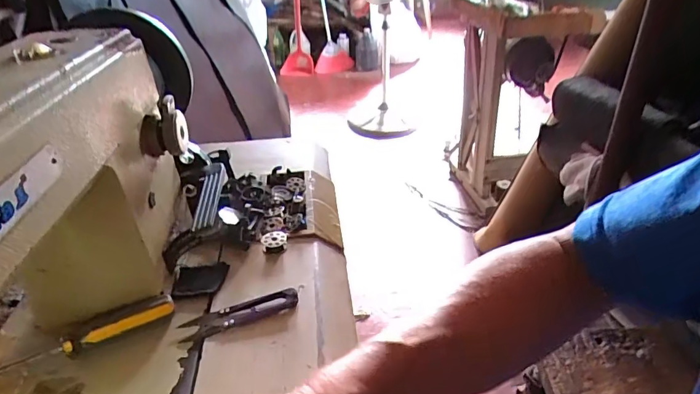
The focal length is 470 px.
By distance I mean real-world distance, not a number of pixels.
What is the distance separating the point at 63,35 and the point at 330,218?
0.308 metres

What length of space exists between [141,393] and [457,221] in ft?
5.620

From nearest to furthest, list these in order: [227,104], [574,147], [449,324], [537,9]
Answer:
1. [449,324]
2. [574,147]
3. [227,104]
4. [537,9]

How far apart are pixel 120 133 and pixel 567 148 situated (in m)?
1.048

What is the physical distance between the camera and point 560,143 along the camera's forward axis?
114.2 cm

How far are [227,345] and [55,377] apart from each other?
0.420 ft

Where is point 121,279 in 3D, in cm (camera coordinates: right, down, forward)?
(-19.2, 6.9, 39.3)

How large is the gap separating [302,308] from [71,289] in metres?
0.191

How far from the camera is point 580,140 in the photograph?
3.615ft

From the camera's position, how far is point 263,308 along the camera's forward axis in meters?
0.408

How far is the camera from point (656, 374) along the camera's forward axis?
684mm

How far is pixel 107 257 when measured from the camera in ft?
1.246

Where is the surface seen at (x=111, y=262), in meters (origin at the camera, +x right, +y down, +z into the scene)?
(-0.195, 0.054, 0.383)

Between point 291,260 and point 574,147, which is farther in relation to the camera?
point 574,147

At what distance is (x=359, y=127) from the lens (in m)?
2.542

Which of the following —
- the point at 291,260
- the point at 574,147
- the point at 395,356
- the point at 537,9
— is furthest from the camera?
the point at 537,9

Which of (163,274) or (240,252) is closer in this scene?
(163,274)

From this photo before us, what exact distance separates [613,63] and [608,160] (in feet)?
1.096

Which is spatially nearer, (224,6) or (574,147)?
(574,147)

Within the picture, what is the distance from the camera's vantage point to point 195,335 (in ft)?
1.268

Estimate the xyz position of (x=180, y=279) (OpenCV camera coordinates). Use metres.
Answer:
(-0.159, 0.077, 0.440)

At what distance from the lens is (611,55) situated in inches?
42.42

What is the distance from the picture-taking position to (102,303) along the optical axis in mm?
398
